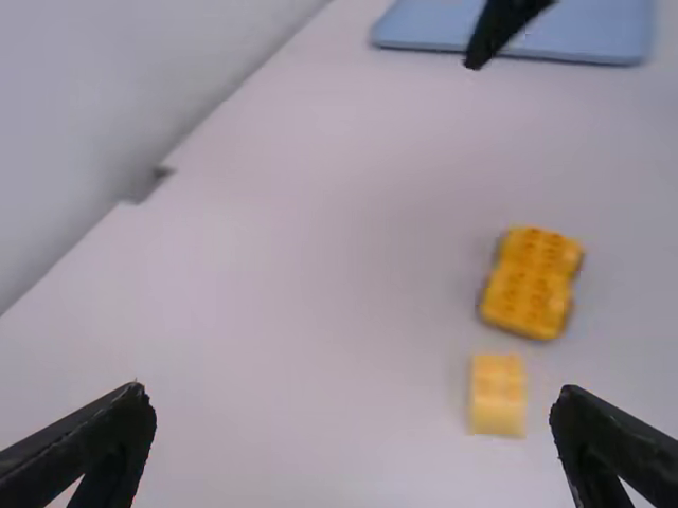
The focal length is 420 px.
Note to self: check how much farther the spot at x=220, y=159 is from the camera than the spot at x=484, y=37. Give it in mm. 320 millimetres.
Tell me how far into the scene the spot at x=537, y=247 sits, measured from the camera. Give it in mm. 320 millimetres.
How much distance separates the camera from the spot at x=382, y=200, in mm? 412 millimetres.
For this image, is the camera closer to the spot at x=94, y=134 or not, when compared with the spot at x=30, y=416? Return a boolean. False
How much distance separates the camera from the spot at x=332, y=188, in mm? 434 millimetres.
